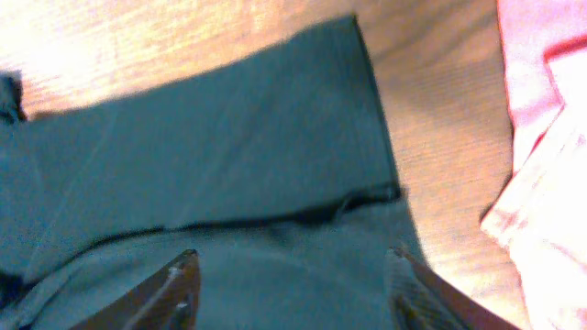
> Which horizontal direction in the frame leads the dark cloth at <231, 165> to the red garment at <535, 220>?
Right.
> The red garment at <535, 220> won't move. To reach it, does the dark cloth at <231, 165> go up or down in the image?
Down.
